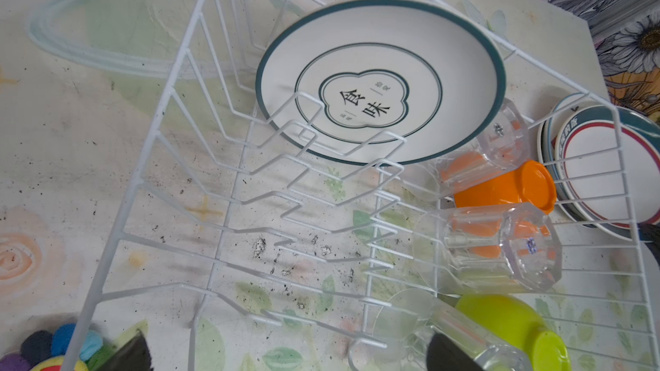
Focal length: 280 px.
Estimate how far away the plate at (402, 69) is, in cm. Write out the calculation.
Real span ≈ 16.7 cm
Edge pixels: (256, 84), (505, 78)
Span in the image = √((505 − 256)² + (84 − 78)²) = 249 px
Depth = focal length × real span ÷ span in the image = 280 × 16.7 ÷ 249 = 18.8 cm
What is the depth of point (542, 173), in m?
0.310
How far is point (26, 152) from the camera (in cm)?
22.1
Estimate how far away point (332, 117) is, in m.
0.254
